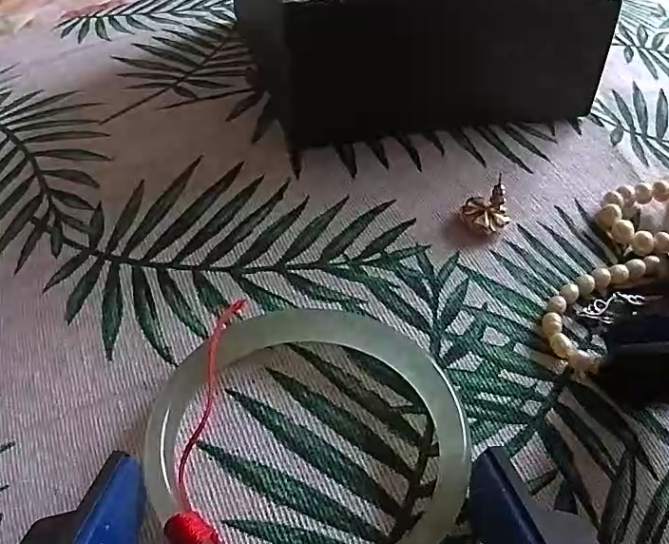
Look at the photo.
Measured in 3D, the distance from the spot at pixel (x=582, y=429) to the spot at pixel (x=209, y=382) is 9.2 cm.
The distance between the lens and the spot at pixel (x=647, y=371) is 12.3 cm.
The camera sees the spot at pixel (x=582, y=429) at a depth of 13.1 cm.
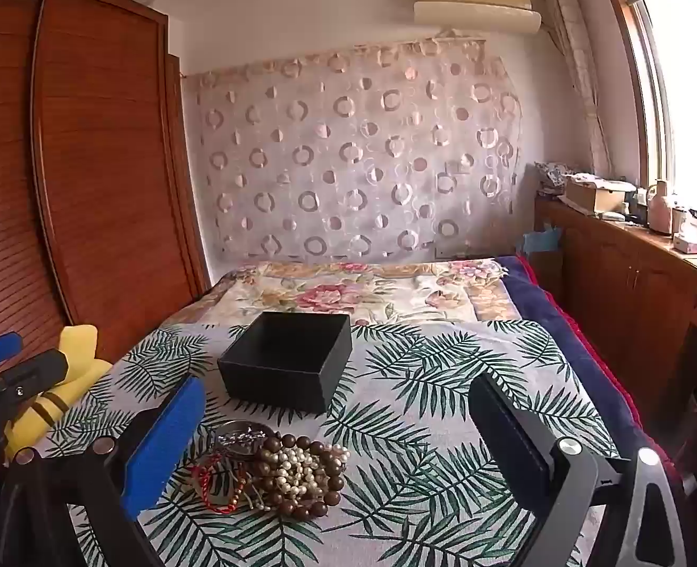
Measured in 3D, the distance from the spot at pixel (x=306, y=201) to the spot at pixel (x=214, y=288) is 100.6 cm.
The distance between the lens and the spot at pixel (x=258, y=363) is 42.1 cm.
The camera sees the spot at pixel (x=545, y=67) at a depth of 160.1 cm.
